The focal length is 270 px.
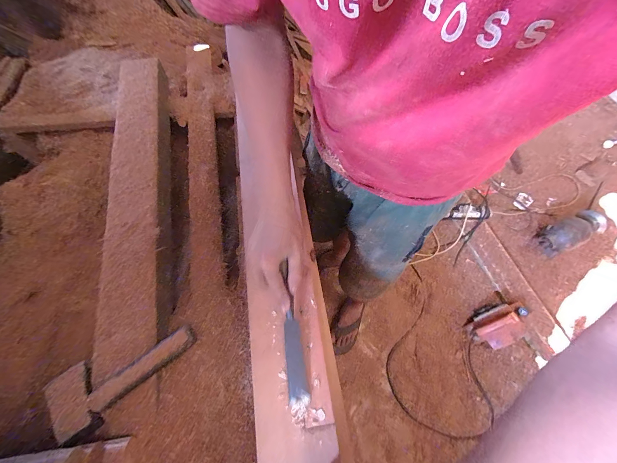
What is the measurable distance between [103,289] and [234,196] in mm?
367

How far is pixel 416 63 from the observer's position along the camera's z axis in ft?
0.62

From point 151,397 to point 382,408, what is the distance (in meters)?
0.96

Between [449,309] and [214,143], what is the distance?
3.875 feet

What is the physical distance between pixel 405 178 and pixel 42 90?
1.29m

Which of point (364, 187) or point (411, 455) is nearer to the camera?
point (364, 187)

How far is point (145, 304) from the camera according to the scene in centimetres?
54.0

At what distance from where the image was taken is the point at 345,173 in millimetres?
491

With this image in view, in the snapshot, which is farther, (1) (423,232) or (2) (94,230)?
(2) (94,230)

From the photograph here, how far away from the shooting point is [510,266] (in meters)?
1.31

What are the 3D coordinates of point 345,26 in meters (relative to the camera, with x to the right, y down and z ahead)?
(0.026, -0.145, 0.194)

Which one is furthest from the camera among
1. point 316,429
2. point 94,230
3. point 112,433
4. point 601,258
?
point 601,258

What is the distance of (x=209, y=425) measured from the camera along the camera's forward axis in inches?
19.59

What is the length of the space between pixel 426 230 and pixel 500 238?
117.3 cm

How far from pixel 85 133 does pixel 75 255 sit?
0.41 m

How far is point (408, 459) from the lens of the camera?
1.05m

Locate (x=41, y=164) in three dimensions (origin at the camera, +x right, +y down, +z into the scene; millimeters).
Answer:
(-857, -216, 879)

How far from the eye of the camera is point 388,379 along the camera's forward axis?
1.16 meters

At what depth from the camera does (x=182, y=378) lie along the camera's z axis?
1.685ft

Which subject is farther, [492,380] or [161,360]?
[492,380]

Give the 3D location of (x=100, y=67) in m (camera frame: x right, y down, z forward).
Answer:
(-0.744, -0.589, 0.984)

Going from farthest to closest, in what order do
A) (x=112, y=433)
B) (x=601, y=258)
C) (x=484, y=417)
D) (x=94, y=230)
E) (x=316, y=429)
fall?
(x=601, y=258), (x=484, y=417), (x=94, y=230), (x=112, y=433), (x=316, y=429)

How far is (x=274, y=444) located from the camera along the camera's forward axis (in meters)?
0.37
